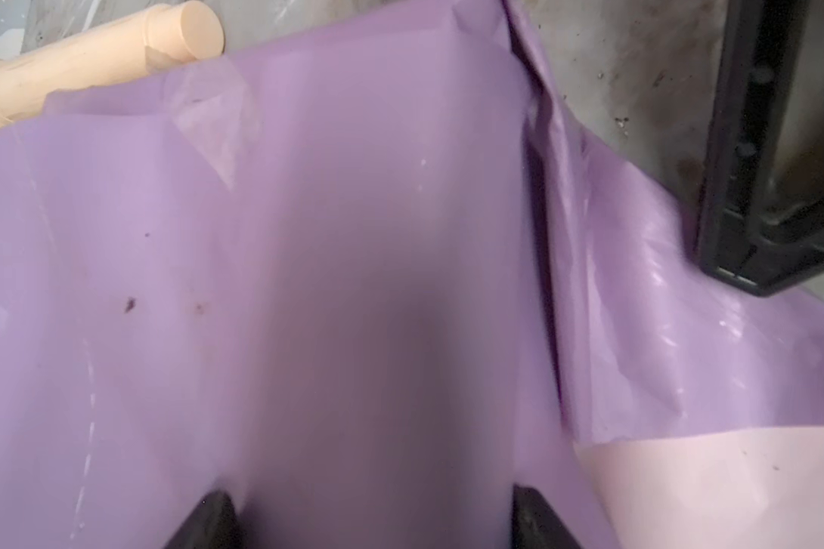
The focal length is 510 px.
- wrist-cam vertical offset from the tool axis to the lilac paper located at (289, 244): 1.8 inches up
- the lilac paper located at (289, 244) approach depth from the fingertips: 0.8 inches
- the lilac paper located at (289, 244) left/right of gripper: left
